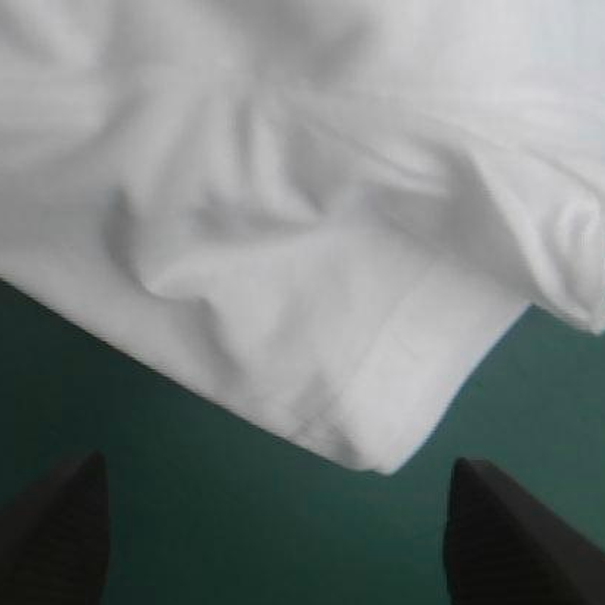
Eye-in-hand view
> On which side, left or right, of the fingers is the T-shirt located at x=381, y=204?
Right
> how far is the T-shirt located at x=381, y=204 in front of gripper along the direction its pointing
Approximately 0.085 m
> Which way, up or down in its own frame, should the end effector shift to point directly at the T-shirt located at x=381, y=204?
Up
